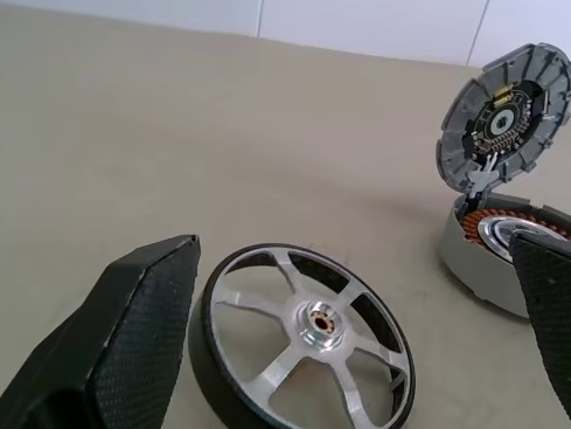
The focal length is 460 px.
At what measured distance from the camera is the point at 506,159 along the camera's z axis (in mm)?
271

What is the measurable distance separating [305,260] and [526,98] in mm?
163

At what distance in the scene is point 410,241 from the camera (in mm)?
277

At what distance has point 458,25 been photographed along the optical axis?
79.8cm

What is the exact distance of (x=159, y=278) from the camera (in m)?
0.080

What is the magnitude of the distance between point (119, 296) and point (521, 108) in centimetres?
25.5

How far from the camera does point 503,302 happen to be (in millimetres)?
224

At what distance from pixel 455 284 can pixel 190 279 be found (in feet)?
0.619

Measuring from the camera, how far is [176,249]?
90 mm

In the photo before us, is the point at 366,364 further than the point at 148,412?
Yes

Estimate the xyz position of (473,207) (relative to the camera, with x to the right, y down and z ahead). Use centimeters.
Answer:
(11.6, -0.4, 27.8)

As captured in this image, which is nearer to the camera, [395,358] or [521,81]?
[395,358]

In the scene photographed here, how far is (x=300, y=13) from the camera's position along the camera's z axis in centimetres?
74.2

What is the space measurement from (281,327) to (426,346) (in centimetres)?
8.0

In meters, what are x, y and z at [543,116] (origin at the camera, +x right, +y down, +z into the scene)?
(0.151, -0.057, 0.261)

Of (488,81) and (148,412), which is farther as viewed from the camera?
(488,81)

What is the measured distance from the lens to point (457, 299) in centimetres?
23.6

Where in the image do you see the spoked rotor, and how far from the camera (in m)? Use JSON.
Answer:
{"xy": [305, 352], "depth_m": 0.155}
